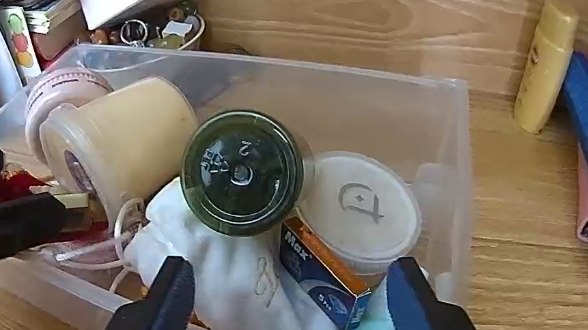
Quick one: in the image, is the white pouch @ x=240, y=276 down or up from the green bottle @ x=242, y=174?
down
Considering the gripper fingers open to 4in, is the green bottle @ x=242, y=174 too wide to fit between them? Reply YES or NO.
NO
